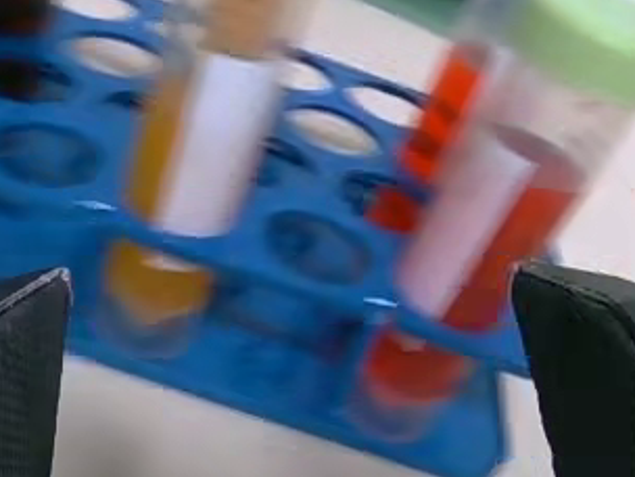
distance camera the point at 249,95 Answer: 7 inches
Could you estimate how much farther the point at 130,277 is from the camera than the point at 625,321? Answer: 5 inches
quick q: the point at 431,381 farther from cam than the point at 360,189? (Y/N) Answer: N
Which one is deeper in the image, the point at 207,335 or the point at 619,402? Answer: the point at 207,335
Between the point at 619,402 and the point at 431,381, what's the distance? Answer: 5 inches
